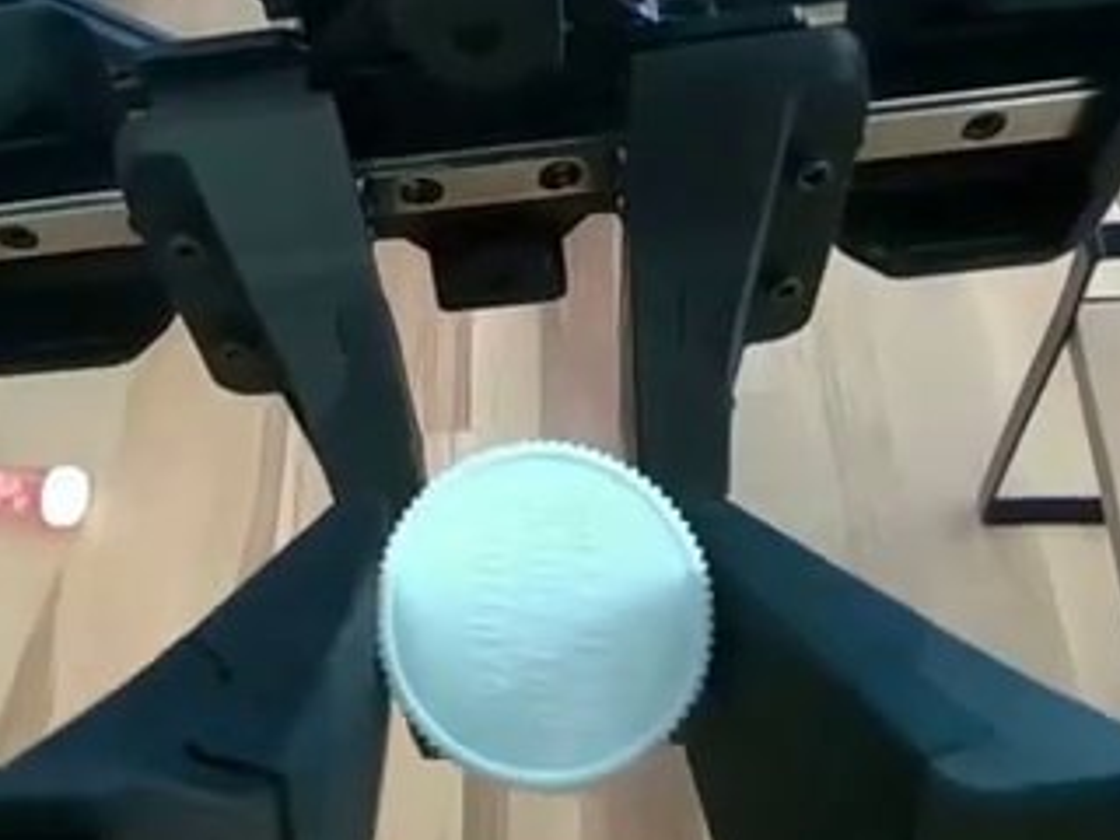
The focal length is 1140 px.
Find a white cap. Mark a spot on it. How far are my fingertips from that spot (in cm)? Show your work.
Where the fingertips would meet: pixel (537, 535), depth ≈ 10.9 cm
White cap: pixel (540, 617), depth ≈ 8.8 cm
Ahead = object depth − fingertip depth = 8.8 − 10.9 = -2.1 cm
Right of the fingertips ≈ -0.2 cm
Down from the fingertips ≈ 0.3 cm
Straight-line distance = √(ahead² + right² + down²) = √((-2.1)² + (-0.2)² + 0.3²) = 2.1 cm
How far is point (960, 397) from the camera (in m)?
0.46
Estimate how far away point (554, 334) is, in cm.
51.9
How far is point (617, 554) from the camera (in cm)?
8.9
